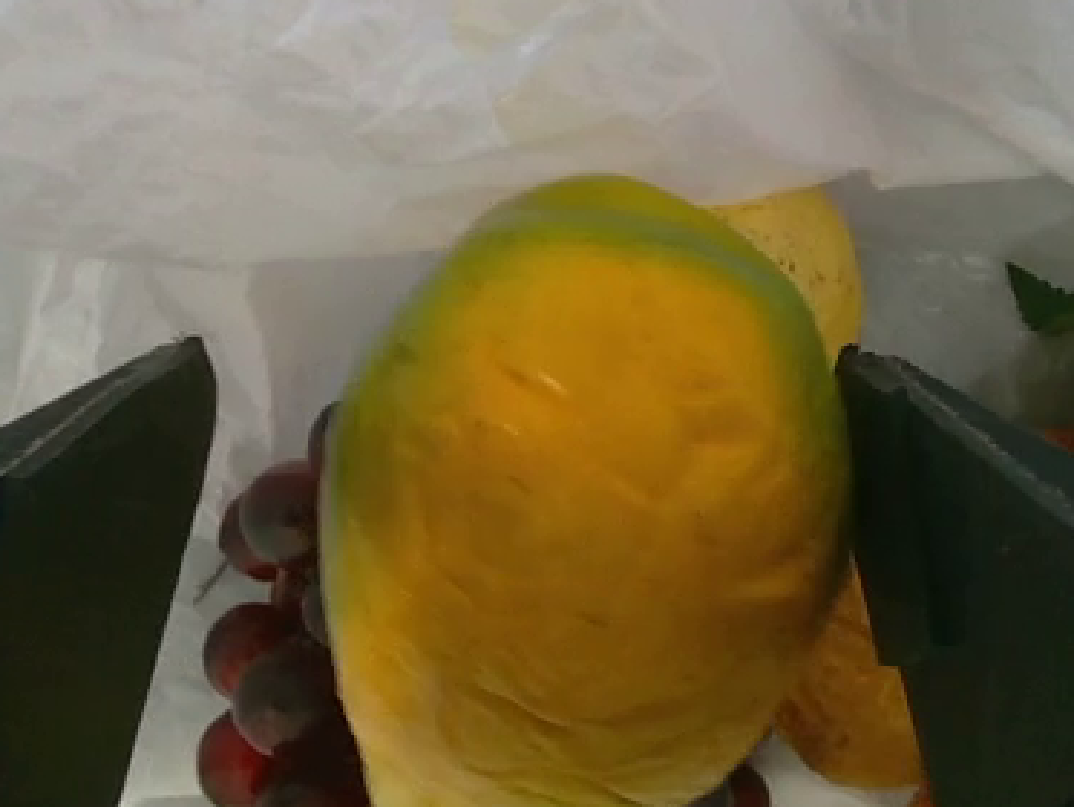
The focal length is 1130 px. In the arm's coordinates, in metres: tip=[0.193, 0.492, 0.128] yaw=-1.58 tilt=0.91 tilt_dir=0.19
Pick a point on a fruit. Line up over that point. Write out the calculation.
Fruit: pixel (585, 482)
Where the gripper would land: (521, 385)
Error right in the picture: about 0.015 m
Error up in the picture: about -0.007 m
Picture right, in the arm's axes = (cos(yaw), sin(yaw)) = (cos(-1.58), sin(-1.58)) = (-0.009, -1.000)
Picture up, in the arm's axes = (-sin(yaw), cos(yaw)) = (1.000, -0.009)
Move = error right * picture right + error up * picture up = 0.015 * (-0.009, -1.000) + (-0.007) * (1.000, -0.009) = (-0.007, -0.015) m
Target = tip + move = (0.193, 0.492) + (-0.007, -0.015) = (0.186, 0.477) m
Length of the move = sqrt((-0.007)^2 + (-0.015)^2) = 0.017 m
Lined up already (within 0.02 m)? 0.017 < 0.02, so yes
